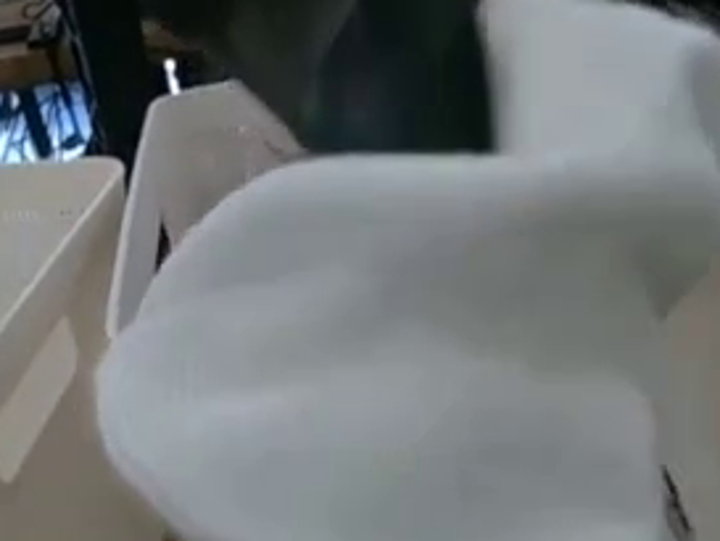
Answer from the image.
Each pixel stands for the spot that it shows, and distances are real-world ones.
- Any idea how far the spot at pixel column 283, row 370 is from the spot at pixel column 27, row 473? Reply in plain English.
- Between the spot at pixel column 283, row 370 and the spot at pixel column 27, row 473, the distance is 0.284m.
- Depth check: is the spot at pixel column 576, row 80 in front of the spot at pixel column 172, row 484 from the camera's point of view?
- No
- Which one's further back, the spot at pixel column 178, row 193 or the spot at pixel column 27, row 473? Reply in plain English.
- Out of the spot at pixel column 178, row 193 and the spot at pixel column 27, row 473, the one further from the camera is the spot at pixel column 178, row 193.
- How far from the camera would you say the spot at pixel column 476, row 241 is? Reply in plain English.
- The spot at pixel column 476, row 241 lies at roughly 0.079m from the camera.
